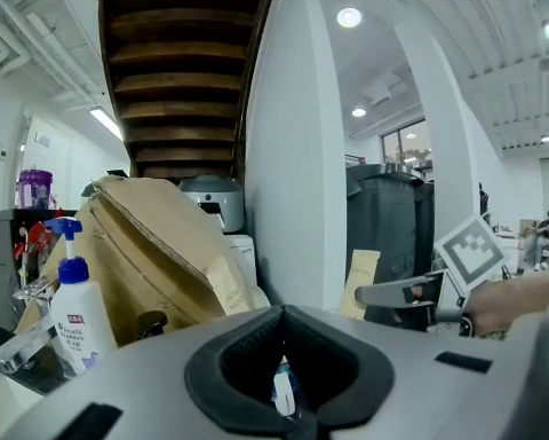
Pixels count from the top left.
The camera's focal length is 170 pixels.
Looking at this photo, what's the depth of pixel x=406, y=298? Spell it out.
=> Seven inches
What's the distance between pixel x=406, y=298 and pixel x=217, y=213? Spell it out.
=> Forty-five inches
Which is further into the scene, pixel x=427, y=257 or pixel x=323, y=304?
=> Pixel x=427, y=257
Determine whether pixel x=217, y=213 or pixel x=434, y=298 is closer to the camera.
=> Pixel x=434, y=298
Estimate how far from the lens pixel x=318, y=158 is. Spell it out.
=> Twenty-three inches
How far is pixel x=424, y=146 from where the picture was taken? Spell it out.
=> One hundred forty-eight inches
